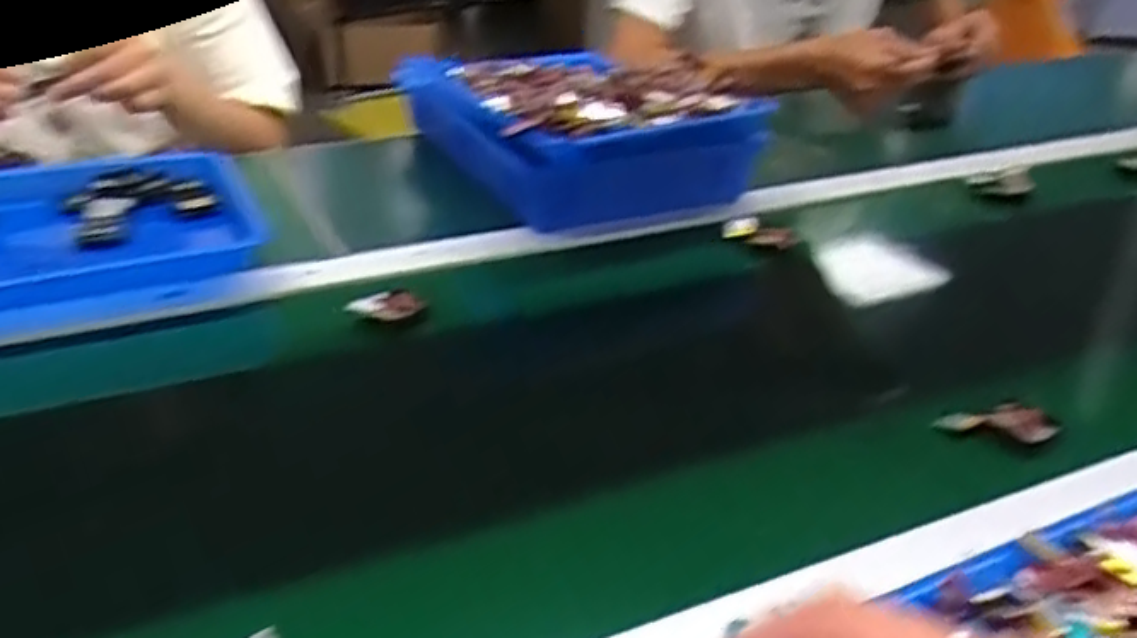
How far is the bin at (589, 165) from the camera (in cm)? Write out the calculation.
Opposite edges: (392, 80), (769, 129)
Real size: about 35.7 cm
Size in the image = sqrt((769 - 392)^2 + (129 - 80)^2) = 380 px
Focal length: about 990 px
Depth = focal length * real size / size in the image = 990 * 35.7 / 380 = 93.0 cm
